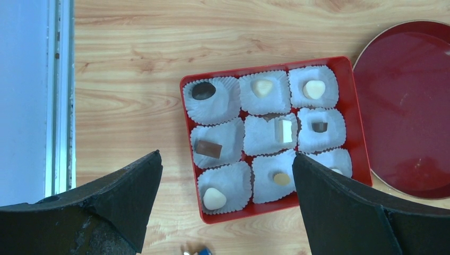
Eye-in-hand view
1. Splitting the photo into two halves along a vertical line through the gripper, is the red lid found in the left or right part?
Right.
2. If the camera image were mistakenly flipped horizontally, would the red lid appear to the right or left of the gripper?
Left.
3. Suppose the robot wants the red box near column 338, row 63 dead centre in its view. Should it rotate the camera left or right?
Right.
